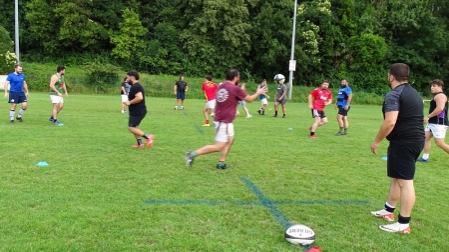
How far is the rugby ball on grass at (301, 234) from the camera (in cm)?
379.7
